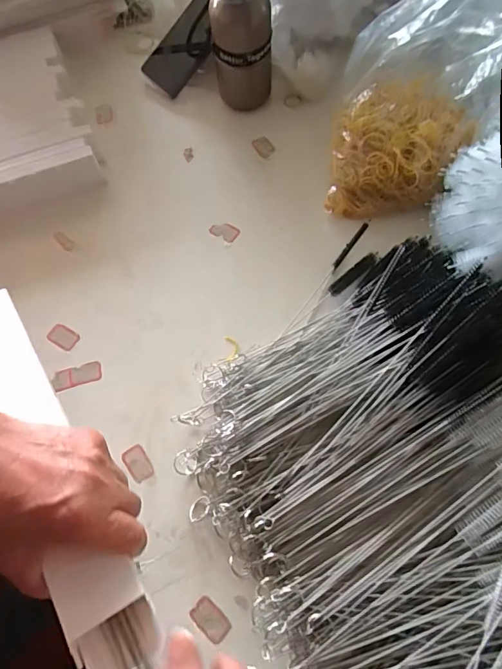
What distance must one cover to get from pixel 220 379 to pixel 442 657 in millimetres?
303

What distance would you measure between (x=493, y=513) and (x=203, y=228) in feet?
1.422

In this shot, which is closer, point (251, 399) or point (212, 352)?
point (251, 399)

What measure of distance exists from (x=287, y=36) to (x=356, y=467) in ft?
1.841

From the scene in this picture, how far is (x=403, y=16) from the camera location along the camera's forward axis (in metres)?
0.456

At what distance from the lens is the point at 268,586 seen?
0.397m

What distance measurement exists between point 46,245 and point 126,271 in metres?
0.129

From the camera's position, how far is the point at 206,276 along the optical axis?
0.552 m

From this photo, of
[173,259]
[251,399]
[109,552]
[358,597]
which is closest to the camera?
[109,552]

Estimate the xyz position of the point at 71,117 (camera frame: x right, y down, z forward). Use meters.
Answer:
(-0.234, -0.283, 0.595)

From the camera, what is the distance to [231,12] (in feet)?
1.724

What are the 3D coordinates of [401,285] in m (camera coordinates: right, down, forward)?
(0.157, -0.050, 0.474)

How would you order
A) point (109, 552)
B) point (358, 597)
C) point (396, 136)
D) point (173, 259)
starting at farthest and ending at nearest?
point (173, 259) → point (396, 136) → point (358, 597) → point (109, 552)

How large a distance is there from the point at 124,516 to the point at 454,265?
0.370 metres

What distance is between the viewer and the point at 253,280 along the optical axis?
538mm

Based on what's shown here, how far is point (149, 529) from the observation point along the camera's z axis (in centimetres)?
44.2

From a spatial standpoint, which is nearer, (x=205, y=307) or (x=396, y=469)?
(x=396, y=469)

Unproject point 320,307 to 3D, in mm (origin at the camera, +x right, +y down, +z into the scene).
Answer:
(76, -30, 504)

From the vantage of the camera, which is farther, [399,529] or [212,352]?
[212,352]

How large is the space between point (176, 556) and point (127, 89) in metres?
0.628

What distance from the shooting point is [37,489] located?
0.930 feet

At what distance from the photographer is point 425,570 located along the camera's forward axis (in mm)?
383

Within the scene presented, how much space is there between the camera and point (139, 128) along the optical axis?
641 mm
